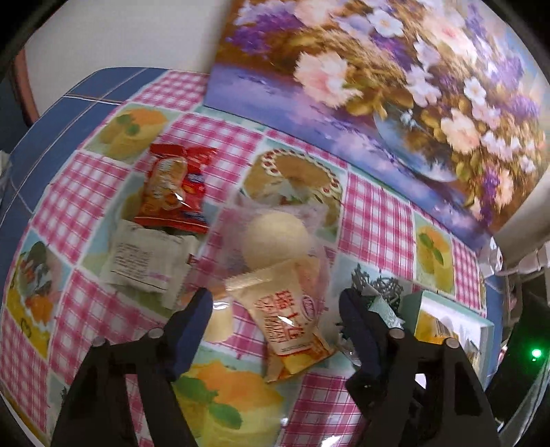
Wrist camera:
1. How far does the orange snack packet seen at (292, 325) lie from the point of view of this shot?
12.5 cm
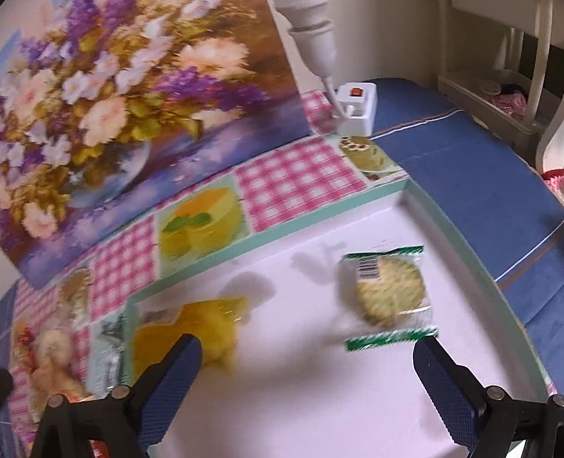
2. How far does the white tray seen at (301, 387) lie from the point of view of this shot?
16.5 cm
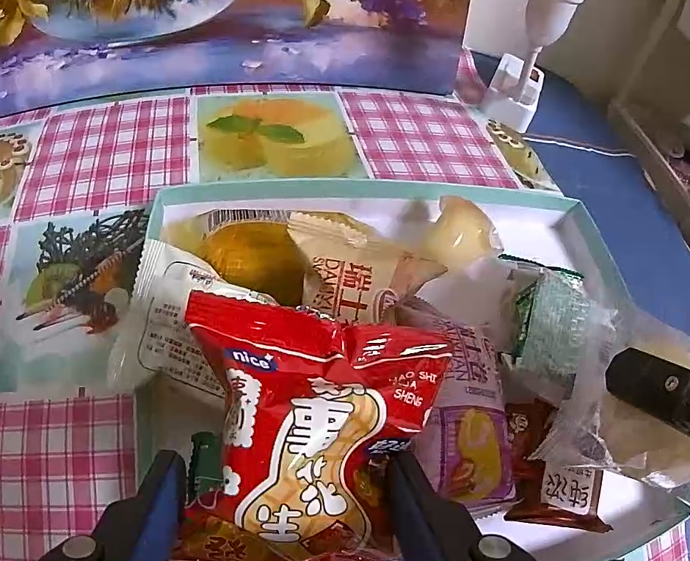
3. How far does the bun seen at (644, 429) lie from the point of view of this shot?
12.9 cm
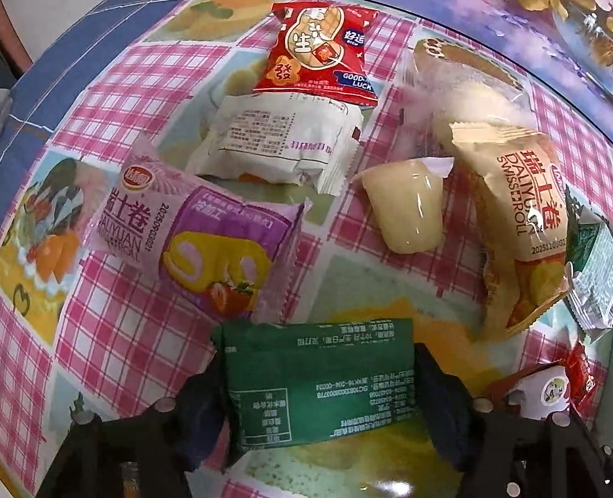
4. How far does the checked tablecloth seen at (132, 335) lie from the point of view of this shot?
12.4 cm
